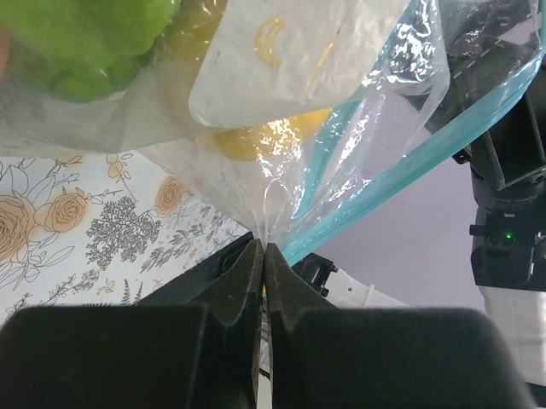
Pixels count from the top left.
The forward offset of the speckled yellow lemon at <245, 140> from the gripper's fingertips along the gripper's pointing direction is 1.5 cm.
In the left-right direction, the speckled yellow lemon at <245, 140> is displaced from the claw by 0.6 cm to the left.
